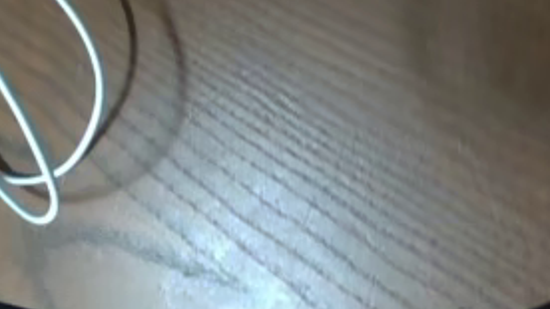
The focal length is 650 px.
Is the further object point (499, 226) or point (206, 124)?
point (206, 124)

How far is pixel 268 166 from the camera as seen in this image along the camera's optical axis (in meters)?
0.21

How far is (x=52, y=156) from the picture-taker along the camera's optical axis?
0.791 feet

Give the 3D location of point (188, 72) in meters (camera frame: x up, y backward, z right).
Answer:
(0.028, -0.217, -0.030)

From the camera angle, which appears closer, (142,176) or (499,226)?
(499,226)

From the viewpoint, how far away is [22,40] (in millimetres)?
238

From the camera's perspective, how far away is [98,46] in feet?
0.74

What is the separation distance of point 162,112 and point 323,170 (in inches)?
2.34

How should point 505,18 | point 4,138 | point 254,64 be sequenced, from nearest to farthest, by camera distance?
point 505,18 < point 254,64 < point 4,138

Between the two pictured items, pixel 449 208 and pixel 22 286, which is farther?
pixel 22 286

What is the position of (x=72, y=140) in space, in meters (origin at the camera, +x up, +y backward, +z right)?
(0.005, -0.237, -0.077)

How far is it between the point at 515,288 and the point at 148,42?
0.14 m

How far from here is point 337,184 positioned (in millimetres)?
206

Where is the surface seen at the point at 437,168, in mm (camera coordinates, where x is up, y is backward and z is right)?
(-4, -196, 45)

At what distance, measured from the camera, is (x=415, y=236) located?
7.89 inches

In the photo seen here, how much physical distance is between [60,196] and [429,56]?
0.14m

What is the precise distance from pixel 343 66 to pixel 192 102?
0.05m

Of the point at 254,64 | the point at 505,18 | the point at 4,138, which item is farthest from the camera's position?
the point at 4,138

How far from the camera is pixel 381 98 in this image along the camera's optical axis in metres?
0.20

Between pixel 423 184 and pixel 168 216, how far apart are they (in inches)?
3.41

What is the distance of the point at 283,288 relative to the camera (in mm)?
217

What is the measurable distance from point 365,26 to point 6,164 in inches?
5.90

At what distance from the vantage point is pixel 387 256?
0.669ft
